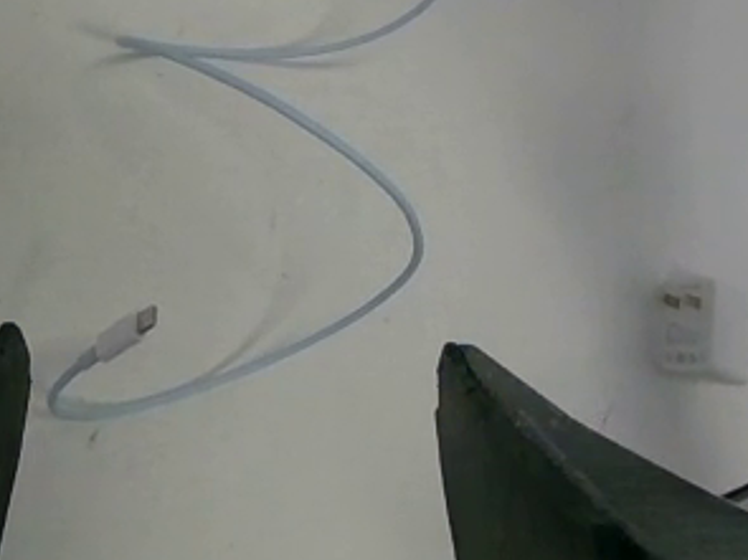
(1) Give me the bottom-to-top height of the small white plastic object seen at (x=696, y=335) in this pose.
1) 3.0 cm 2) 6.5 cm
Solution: 1
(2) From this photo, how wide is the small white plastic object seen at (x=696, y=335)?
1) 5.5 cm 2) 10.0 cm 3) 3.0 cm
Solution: 1
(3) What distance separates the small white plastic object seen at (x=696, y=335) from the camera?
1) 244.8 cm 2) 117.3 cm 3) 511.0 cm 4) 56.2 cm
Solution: 4
